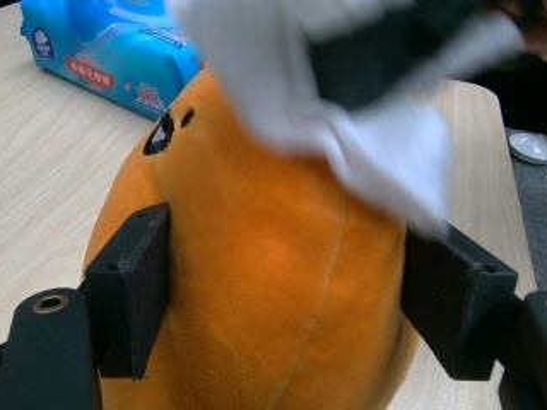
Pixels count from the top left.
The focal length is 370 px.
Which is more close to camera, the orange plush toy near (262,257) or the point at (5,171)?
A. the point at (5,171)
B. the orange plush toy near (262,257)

B

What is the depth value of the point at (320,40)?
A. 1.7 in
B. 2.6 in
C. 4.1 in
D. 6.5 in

B

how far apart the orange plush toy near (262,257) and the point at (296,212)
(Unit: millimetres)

11 mm

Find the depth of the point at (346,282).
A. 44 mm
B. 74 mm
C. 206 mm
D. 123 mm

B

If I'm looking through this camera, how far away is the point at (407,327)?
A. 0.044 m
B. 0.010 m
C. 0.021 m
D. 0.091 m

D

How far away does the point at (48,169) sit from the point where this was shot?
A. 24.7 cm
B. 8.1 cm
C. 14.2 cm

A

